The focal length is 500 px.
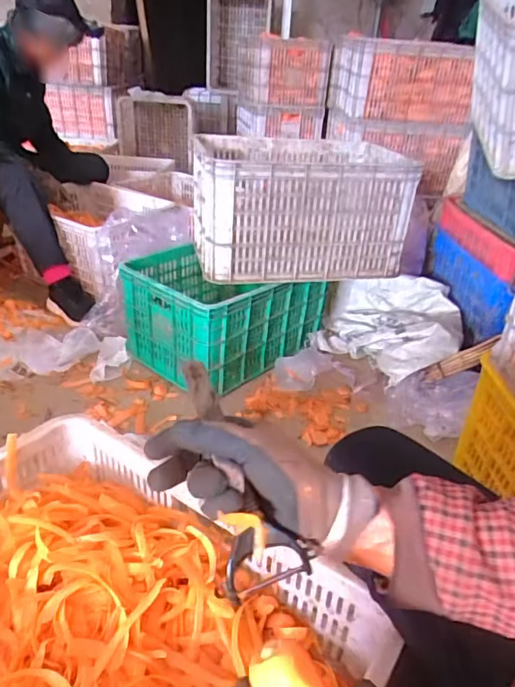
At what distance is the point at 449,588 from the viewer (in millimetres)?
334

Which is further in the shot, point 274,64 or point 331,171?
point 274,64

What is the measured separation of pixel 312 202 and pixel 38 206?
0.910 metres

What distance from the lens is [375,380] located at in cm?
128.5

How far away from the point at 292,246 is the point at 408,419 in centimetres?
48.2

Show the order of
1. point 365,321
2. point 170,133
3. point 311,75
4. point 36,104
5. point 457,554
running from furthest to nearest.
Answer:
point 170,133
point 311,75
point 36,104
point 365,321
point 457,554

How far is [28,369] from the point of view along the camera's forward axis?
1248 mm

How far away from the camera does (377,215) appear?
3.884ft

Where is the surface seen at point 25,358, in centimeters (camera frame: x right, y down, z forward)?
(-59.1, 3.9, 127.3)

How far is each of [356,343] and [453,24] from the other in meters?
1.587

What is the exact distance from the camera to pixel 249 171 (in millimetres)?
1062

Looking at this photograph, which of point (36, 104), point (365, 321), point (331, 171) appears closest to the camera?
point (331, 171)

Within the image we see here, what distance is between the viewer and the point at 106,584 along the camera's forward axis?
538mm

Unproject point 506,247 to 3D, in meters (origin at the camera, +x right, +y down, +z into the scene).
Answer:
(0.606, -0.235, 1.217)

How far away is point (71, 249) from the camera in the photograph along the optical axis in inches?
60.28

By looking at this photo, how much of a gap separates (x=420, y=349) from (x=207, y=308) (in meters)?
0.550

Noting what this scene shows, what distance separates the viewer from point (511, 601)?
1.064 feet

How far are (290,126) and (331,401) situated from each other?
1.507m

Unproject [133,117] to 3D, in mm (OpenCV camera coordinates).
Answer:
(-630, -1147, 2534)

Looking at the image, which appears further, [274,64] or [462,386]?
[274,64]

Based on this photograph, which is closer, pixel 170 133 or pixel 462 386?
pixel 462 386

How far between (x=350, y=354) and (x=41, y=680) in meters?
1.065

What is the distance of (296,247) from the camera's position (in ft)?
3.896
